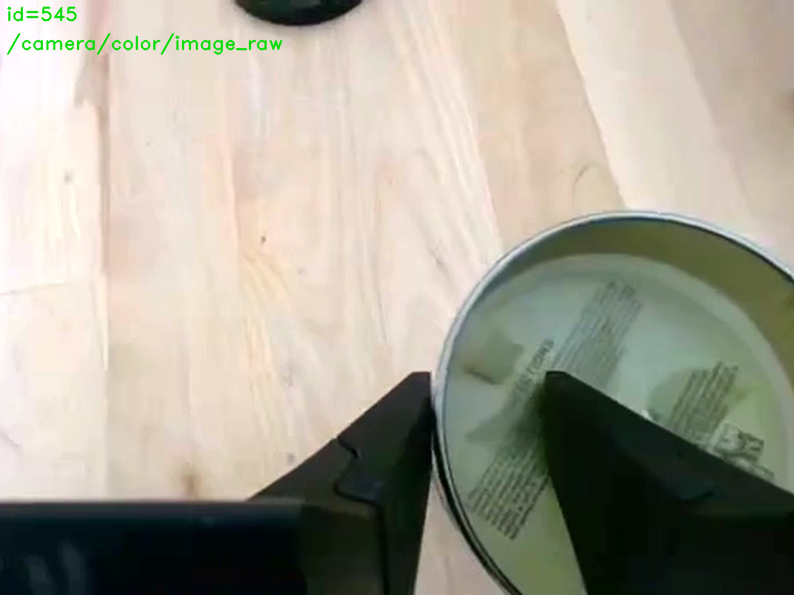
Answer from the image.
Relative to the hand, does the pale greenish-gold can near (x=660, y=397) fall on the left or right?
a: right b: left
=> a
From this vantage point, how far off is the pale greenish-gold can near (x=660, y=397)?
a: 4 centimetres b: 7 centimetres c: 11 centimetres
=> c
